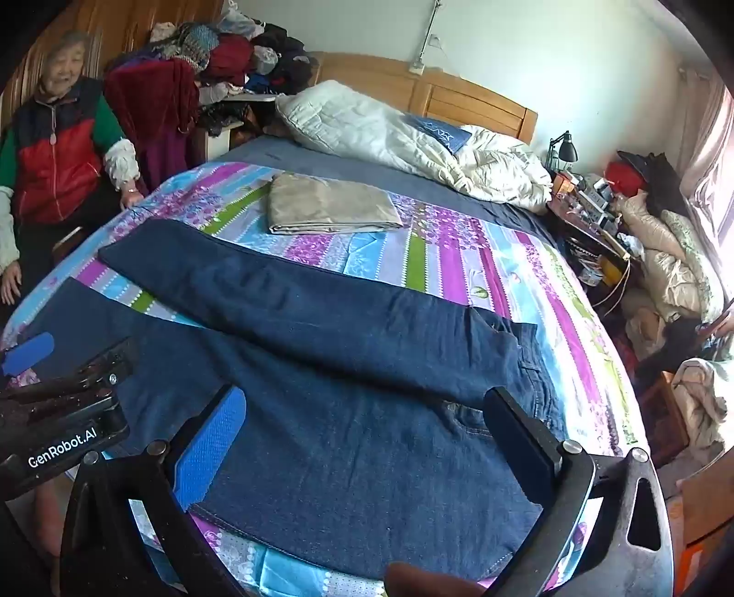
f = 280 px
- the point at (543,201) vs the point at (548,369), which is further away
- the point at (543,201)
- Depth to the point at (348,208), please. Answer in centimetres.
- about 70.9 centimeters
- Note to self: check how much farther the point at (474,190) is from the camera than the point at (255,514). Answer in centimetres.
- about 87.9 centimeters
- Quick one: depth of the point at (257,106) in centimetres?
- about 117.4 centimeters
